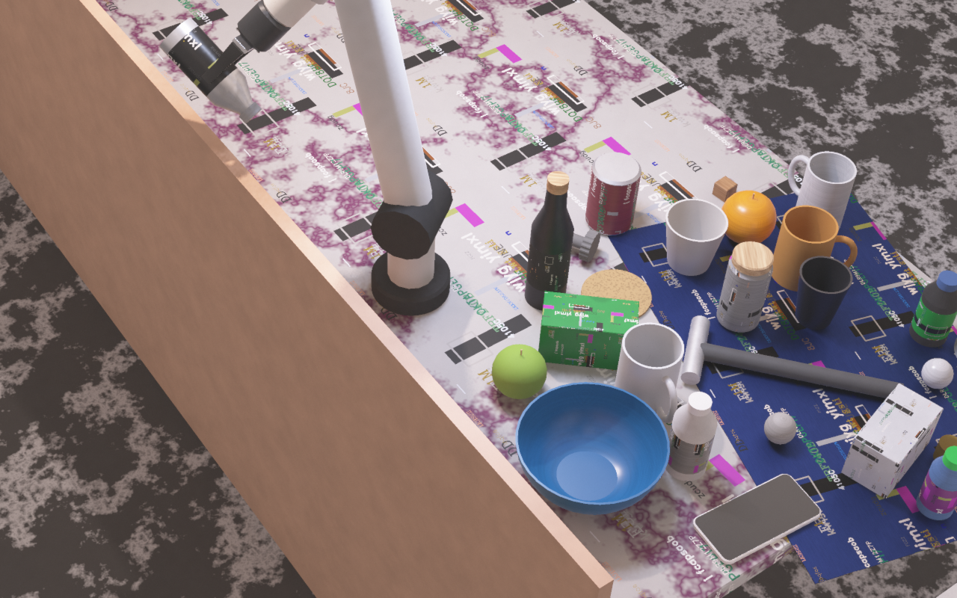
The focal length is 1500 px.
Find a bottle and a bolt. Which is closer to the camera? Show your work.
Bottle: pixel (199, 60), depth ≈ 198.5 cm
Bolt: pixel (587, 244), depth ≈ 221.4 cm
Comparison: 198.5 < 221.4
Closer: bottle
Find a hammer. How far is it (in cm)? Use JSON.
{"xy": [771, 365], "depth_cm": 208.9}
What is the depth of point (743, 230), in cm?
223.7
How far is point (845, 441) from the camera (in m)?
2.03
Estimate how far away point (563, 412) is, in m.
1.99
